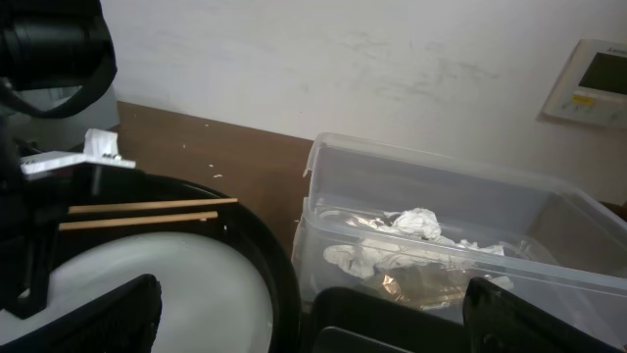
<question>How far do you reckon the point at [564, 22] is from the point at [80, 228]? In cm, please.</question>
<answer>70.5 centimetres</answer>
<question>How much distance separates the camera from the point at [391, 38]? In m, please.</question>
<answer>0.526 metres</answer>
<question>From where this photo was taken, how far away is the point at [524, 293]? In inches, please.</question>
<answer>10.2 inches</answer>
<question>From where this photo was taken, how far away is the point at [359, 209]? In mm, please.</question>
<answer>433 millimetres</answer>
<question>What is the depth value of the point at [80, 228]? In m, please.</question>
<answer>0.325 metres</answer>
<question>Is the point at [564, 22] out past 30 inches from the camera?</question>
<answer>no</answer>
